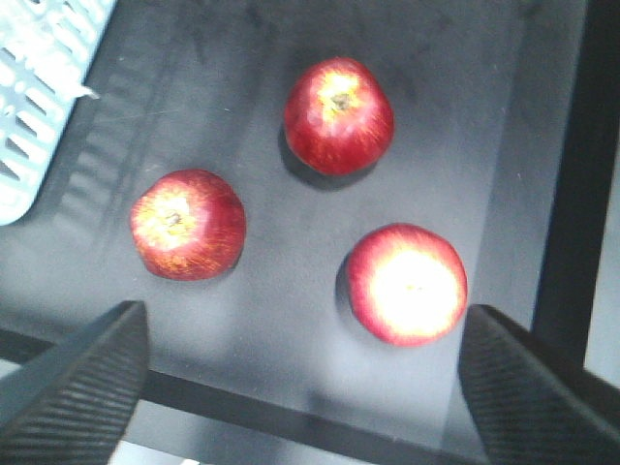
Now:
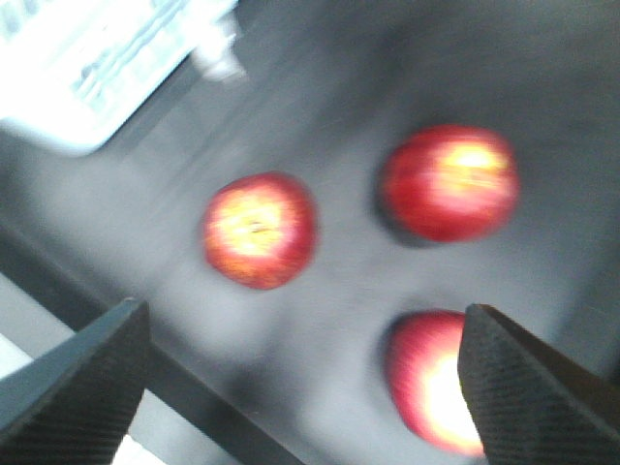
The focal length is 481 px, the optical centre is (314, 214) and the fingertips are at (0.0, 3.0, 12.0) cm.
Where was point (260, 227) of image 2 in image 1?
[174, 219]
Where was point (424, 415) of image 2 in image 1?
[382, 321]
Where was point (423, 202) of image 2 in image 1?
[318, 140]
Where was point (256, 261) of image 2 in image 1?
[182, 250]
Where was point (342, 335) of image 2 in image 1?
[306, 290]
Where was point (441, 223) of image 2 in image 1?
[341, 153]
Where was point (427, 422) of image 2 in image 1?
[387, 325]
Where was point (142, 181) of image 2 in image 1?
[77, 230]
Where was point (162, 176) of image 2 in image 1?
[93, 218]
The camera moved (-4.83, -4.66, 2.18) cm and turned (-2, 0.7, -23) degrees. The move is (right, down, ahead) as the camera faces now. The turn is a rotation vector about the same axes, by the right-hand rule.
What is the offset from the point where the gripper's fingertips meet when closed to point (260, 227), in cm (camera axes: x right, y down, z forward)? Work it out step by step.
Same point in image 1: (174, 219)
Lens distortion: small
With the camera's turn undone = (174, 219) rotated by (2, -0.7, 23) degrees = (180, 146)
Parallax in y = 146 − 227 = -81 px
Pixels from centre = 146 − 214 = -68 px
Depth = (focal length × move down − pixels from centre × move ahead) ÷ parallax = (481 × (-4.66) − (-68) × 2.18) ÷ (-81) = (-2241.46 − (-148.24)) ÷ (-81) = -2093.22 ÷ (-81) = 25.8 cm
Right of the camera = (x − centre x) × depth ÷ focal length = (260 − 314) × 25.8 ÷ 481 = -2.9 cm
Down from the camera = (y − centre y) × depth ÷ focal length = (227 − 214) × 25.8 ÷ 481 = 0.7 cm
Offset = (right, down, depth) − fingertips = (-2.9, 0.7, 25.8) − (0.0, 3.0, 12.0) = (-2.9, -2.3, 13.8) cm
Between the fingers? no
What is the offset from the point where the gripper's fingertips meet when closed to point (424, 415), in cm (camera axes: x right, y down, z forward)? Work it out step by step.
Same point in image 1: (382, 321)
Lens distortion: small
With the camera's turn undone = (382, 321) rotated by (2, -0.7, 23) degrees = (332, 321)
Parallax in y = 321 − 415 = -94 px
Pixels from centre = 321 − 214 = 107 px
Depth = (focal length × move down − pixels from centre × move ahead) ÷ parallax = (481 × (-4.66) − 107 × 2.18) ÷ (-94) = (-2241.46 − 233.26) ÷ (-94) = -2474.72 ÷ (-94) = 26.3 cm
Right of the camera = (x − centre x) × depth ÷ focal length = (424 − 314) × 26.3 ÷ 481 = 6.0 cm
Down from the camera = (y − centre y) × depth ÷ focal length = (415 − 214) × 26.3 ÷ 481 = 11.0 cm
Offset = (right, down, depth) − fingertips = (6.0, 11.0, 26.3) − (0.0, 3.0, 12.0) = (6.0, 8.0, 14.3) cm
Between the fingers? no
